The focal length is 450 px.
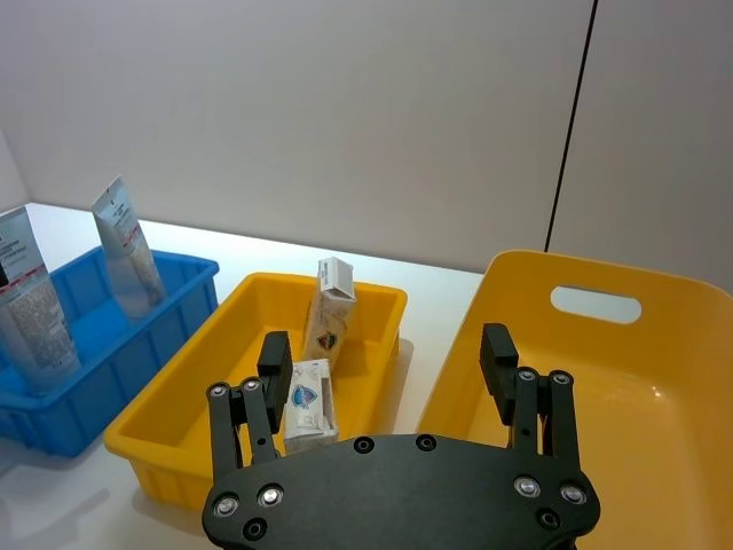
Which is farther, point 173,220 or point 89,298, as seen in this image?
point 173,220

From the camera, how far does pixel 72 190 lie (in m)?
0.799

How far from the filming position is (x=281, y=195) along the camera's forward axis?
2.231ft

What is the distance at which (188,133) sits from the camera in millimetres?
673

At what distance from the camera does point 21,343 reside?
1.286 feet

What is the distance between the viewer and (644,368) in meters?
0.447

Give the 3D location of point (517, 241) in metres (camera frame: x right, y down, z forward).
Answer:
(0.201, -0.045, 0.608)

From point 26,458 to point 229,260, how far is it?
0.347 meters

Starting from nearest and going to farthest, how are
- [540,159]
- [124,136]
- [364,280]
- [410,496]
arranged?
[410,496]
[540,159]
[364,280]
[124,136]

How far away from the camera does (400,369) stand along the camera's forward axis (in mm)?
475

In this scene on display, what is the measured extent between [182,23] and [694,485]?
2.438 ft

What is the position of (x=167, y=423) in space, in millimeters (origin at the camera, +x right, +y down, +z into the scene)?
(-165, 123, 368)

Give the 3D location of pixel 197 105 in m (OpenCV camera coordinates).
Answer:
(-0.246, -0.242, 0.645)

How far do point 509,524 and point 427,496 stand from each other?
0.060 ft

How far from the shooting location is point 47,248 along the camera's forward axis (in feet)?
2.288

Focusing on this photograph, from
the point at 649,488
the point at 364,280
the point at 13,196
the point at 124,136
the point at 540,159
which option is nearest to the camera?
the point at 649,488

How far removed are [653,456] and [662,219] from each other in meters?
0.281

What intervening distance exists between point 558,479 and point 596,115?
49.1cm

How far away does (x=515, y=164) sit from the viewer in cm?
55.2

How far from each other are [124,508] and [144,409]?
8.0 centimetres

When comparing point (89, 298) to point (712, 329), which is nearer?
point (712, 329)

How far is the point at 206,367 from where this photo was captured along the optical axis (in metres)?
0.417
